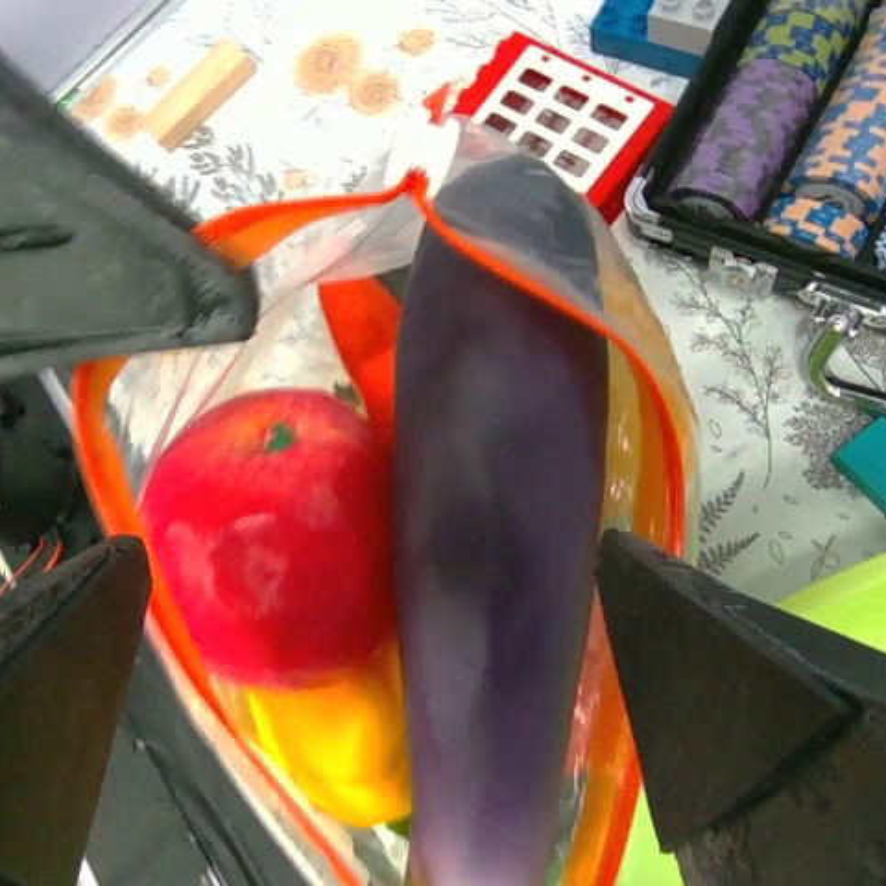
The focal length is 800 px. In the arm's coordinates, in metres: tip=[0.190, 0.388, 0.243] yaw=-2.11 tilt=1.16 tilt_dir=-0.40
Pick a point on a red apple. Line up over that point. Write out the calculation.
Red apple: pixel (266, 502)
Going straight down, the gripper lands at: (406, 564)
Gap right in the image ≈ -0.031 m
Gap up in the image ≈ 0.014 m
Image right, in the arm's axes = (cos(yaw), sin(yaw)) = (cos(-2.11), sin(-2.11)) = (-0.513, -0.858)
Image up, in the arm's axes = (-sin(yaw), cos(yaw)) = (0.858, -0.513)
Move = gap right · image right + gap up · image up = -0.031 · (-0.513, -0.858) + 0.014 · (0.858, -0.513) = (0.028, 0.019) m
New position = tip + move = (0.190, 0.388) + (0.028, 0.019) = (0.218, 0.407) m
Length of the move = √(0.028² + 0.019²) = 0.034 m
Lined up before the move (within 0.02 m)? 0.034 ≥ 0.02, so no
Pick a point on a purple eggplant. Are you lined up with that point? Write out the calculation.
Purple eggplant: pixel (501, 364)
Going straight down, the gripper lands at: (406, 564)
Gap right in the image ≈ 0.025 m
Gap up in the image ≈ 0.037 m
Image right, in the arm's axes = (cos(yaw), sin(yaw)) = (cos(-2.11), sin(-2.11)) = (-0.513, -0.858)
Image up, in the arm's axes = (-sin(yaw), cos(yaw)) = (0.858, -0.513)
Move = gap right · image right + gap up · image up = 0.025 · (-0.513, -0.858) + 0.037 · (0.858, -0.513) = (0.019, -0.040) m
New position = tip + move = (0.190, 0.388) + (0.019, -0.040) = (0.209, 0.348) m
Length of the move = √(0.019² + (-0.040)²) = 0.044 m
Lined up (within 0.02 m)? 0.044 ≥ 0.02, so no
